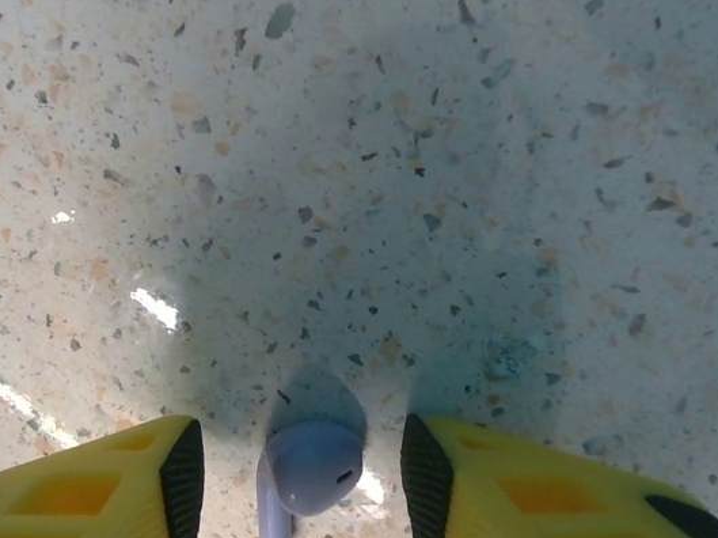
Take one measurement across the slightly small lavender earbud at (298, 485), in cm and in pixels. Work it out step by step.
True span ≈ 1.4 cm
Endpoints: (262, 452), (325, 510)
Span in the image = √((325 − 262)² + (510 − 452)²) = 86 px
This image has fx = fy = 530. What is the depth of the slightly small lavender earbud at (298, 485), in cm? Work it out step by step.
Distance = focal length × true span / span in the image = 530 × 1.4 / 86 = 8.6 cm
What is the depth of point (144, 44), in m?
0.08
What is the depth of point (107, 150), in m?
0.09
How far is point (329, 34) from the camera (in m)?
0.08
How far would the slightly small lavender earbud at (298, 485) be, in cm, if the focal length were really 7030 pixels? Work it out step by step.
Distance = focal length × true span / span in the image = 7030 × 1.4 / 86 = 114.4 cm
